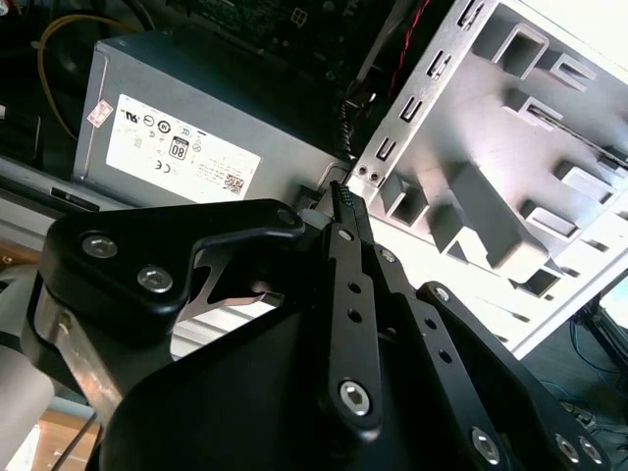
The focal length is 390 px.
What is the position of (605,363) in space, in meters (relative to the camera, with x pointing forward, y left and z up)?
(1.650, -1.259, -0.564)

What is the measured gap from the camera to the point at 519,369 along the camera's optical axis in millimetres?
94

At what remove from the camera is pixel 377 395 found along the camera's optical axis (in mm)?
67

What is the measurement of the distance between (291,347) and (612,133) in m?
0.40

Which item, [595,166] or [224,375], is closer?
[224,375]

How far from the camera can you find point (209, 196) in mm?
224

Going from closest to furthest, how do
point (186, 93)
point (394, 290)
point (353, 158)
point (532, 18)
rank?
point (394, 290) < point (186, 93) < point (353, 158) < point (532, 18)

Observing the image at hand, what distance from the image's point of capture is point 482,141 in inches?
13.94

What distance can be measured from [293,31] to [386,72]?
0.499 ft

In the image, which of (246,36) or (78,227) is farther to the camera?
(246,36)

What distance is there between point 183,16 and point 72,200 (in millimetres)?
181

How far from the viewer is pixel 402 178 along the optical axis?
0.38 meters

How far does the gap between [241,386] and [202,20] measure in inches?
12.45

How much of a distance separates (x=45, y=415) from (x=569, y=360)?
187.3 cm

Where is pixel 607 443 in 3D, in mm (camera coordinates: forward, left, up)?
(2017, -1546, -1104)

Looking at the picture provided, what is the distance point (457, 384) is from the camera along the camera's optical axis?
77 millimetres

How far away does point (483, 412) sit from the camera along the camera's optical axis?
0.07m

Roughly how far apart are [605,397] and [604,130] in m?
2.03

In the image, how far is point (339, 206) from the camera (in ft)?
0.49

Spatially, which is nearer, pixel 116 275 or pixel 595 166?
pixel 116 275

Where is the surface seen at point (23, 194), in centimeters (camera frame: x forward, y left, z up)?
(21.6, 16.3, 2.1)

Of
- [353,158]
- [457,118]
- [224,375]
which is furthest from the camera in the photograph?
[457,118]

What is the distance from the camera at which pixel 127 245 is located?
0.268 ft
